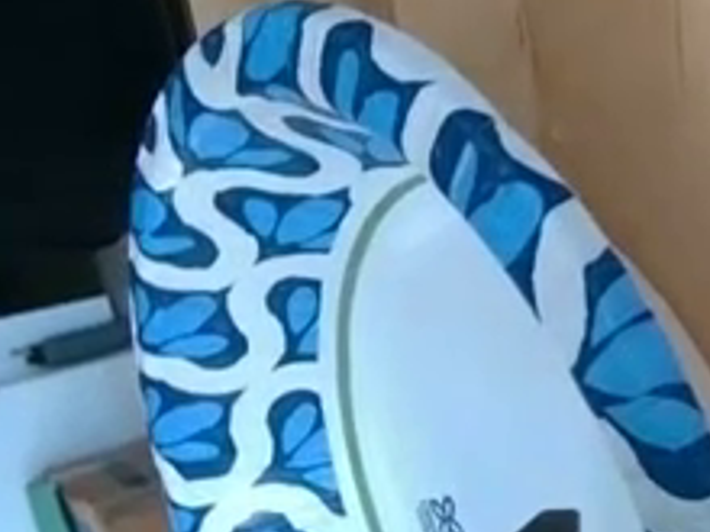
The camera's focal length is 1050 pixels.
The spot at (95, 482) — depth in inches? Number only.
119.2
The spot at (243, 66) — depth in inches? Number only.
6.5
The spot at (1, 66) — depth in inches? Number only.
25.0
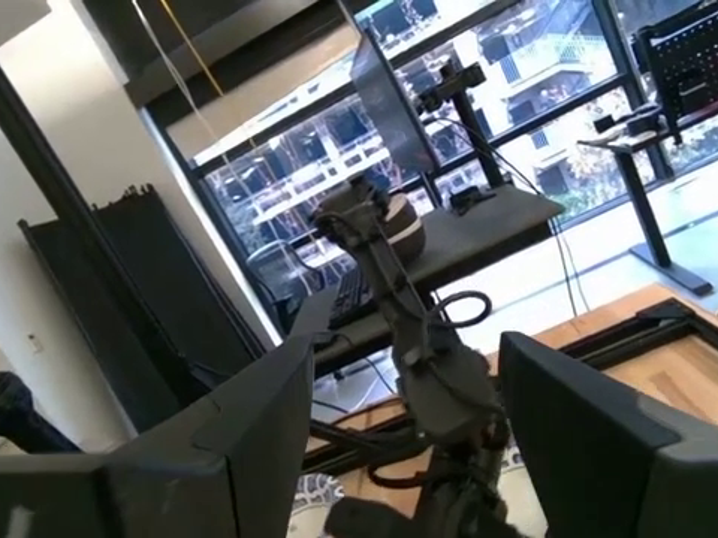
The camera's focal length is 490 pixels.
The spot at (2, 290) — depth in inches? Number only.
106.8
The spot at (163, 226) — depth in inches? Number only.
130.5
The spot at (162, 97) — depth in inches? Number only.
135.1
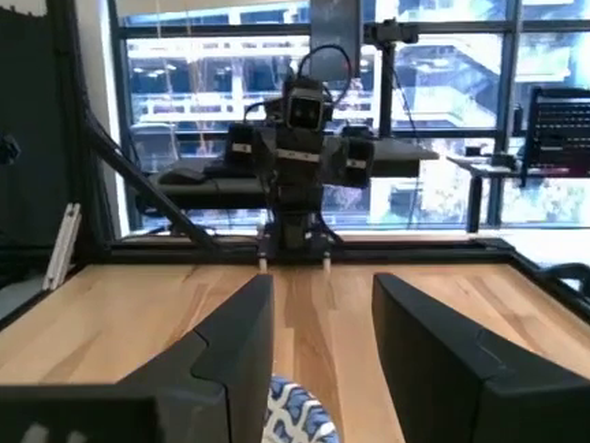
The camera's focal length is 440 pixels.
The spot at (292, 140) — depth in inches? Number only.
22.4
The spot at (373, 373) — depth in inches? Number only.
17.7
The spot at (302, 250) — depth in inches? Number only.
29.4
